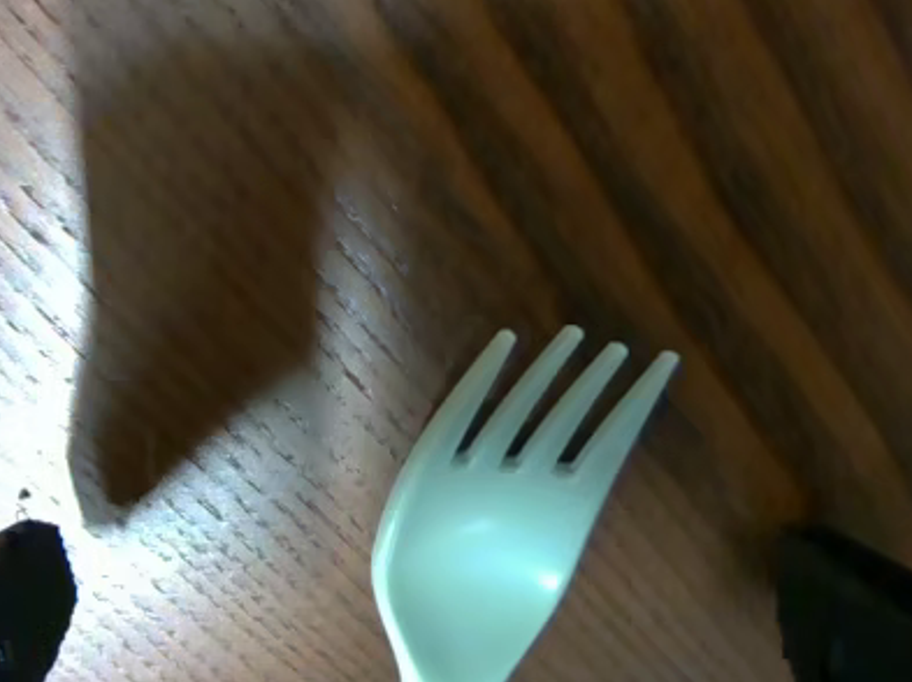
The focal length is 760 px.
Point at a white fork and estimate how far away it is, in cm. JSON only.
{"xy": [488, 513], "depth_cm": 9.0}
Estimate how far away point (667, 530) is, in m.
0.096
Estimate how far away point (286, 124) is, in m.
0.076
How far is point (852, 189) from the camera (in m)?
0.075
